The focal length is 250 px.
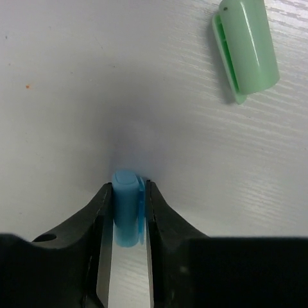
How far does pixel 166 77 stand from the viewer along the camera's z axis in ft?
0.420

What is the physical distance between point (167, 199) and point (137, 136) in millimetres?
43

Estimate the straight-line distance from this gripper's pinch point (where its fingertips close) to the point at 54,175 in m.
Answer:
0.049

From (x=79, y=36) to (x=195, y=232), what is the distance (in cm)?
10.8

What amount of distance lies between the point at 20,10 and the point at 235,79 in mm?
111

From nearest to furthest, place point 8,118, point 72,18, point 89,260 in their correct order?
1. point 89,260
2. point 72,18
3. point 8,118

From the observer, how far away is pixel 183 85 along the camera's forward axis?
0.129m

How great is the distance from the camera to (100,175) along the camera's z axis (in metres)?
0.151

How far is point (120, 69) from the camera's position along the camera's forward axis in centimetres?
12.9

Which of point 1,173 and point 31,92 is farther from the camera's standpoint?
point 1,173

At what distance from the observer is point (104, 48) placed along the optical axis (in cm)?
12.6

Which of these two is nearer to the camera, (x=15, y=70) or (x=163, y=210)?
(x=163, y=210)

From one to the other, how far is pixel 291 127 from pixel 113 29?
0.101 meters

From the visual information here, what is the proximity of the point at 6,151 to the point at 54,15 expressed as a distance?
85 millimetres

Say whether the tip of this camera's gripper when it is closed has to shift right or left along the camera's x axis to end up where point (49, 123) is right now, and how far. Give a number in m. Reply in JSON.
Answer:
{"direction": "left", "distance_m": 0.047}

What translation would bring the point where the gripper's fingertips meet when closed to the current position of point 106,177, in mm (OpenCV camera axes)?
(-15, -6, 3)

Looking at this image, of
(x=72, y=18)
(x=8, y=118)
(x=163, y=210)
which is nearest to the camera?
(x=163, y=210)

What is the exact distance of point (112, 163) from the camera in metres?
0.147

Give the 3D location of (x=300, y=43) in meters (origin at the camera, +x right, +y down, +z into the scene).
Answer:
(0.066, -0.050, 0.117)

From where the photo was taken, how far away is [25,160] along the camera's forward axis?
0.153m

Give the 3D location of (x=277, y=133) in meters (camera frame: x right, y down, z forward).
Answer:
(0.063, -0.010, 0.132)

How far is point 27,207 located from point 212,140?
127 millimetres

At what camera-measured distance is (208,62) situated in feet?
0.406

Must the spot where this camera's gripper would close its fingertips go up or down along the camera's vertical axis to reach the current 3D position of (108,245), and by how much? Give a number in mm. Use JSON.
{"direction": "down", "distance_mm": 19}

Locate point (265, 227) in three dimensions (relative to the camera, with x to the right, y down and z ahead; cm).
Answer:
(6.5, 4.3, 15.1)

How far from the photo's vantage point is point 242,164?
0.458 feet

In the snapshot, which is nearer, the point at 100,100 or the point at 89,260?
the point at 89,260
